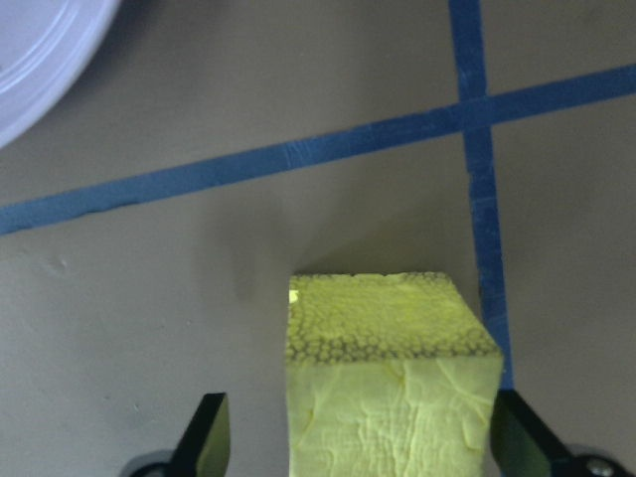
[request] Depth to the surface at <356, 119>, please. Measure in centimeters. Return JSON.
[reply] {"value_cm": 15.7}
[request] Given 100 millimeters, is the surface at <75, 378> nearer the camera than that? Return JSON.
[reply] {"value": false}
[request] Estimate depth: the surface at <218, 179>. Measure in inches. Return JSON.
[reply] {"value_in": 6.3}
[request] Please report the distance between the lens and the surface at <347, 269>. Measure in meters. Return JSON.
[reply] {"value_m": 0.174}
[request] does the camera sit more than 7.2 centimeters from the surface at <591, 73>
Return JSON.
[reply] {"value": true}
